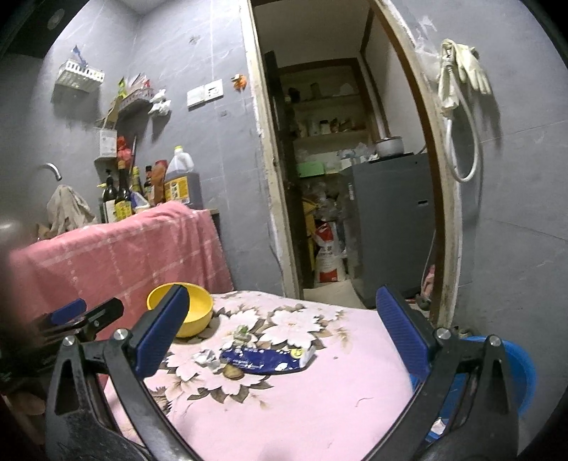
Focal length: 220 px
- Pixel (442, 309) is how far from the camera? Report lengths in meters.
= 0.760
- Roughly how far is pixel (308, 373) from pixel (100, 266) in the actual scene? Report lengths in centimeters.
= 40.0
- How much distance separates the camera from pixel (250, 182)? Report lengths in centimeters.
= 80.3
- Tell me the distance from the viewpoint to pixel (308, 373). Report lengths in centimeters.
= 26.6
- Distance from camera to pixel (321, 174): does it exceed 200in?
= nope
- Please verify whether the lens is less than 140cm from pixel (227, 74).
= yep
